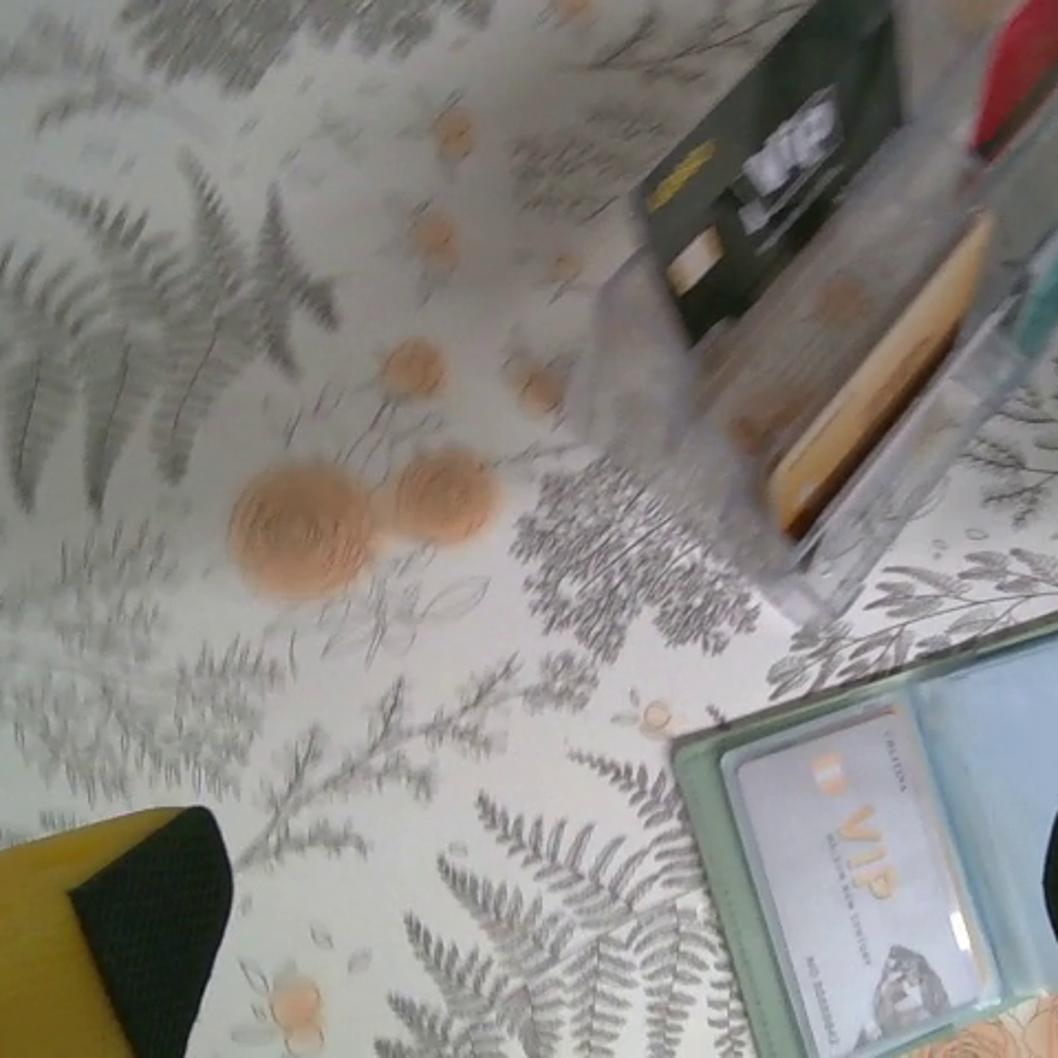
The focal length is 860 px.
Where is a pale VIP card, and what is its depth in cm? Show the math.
Position in the image: (858, 856)
Endpoints: (768, 909), (952, 849)
Size in the image = √((952 - 768)² + (909 - 849)²) = 194 px
True size ≈ 5.9 cm
Distance from the camera = focal length · true size / size in the image = 860 · 5.9 / 194 = 26.2 cm
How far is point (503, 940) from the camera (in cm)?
24.1
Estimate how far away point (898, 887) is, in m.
0.249
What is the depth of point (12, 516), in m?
0.237
